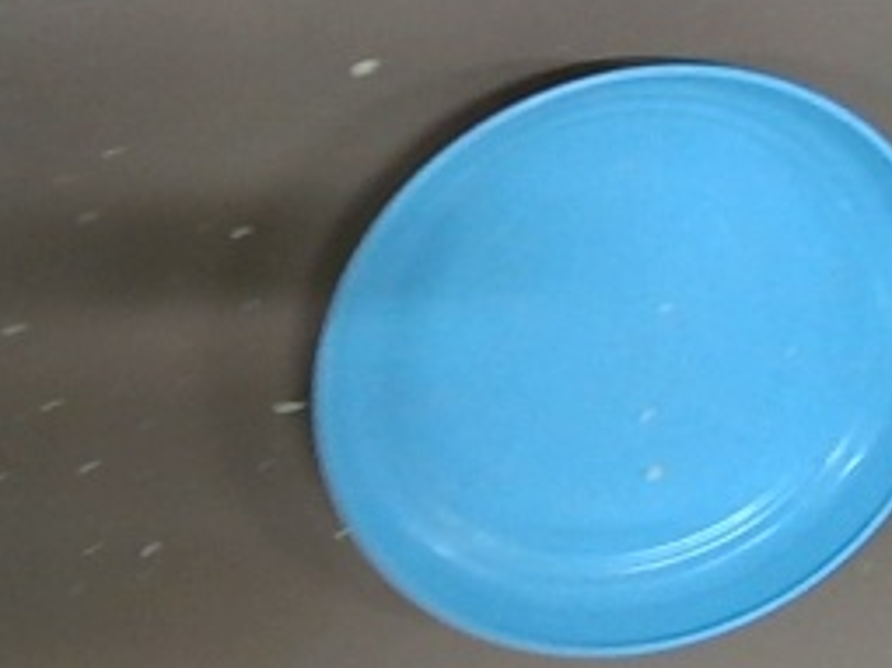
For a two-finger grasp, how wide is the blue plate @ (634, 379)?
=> ~8 in.
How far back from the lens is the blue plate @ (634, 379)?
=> ~17 in.
